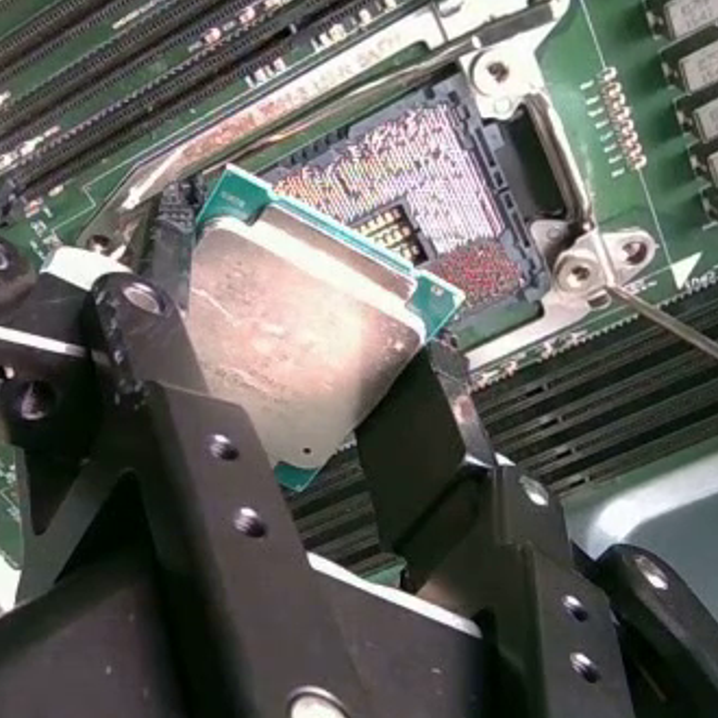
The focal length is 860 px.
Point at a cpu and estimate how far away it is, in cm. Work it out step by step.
Position in the image: (294, 305)
Edge pixels: (190, 285), (381, 393)
Span in the image = sqrt((381 - 190)**2 + (393 - 285)**2) = 219 px
True span ~ 3.7 cm
Distance from the camera = focal length * true span / span in the image = 860 * 3.7 / 219 = 14.5 cm
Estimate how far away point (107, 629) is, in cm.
7.1
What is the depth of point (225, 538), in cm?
7.7
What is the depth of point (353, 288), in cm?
13.9
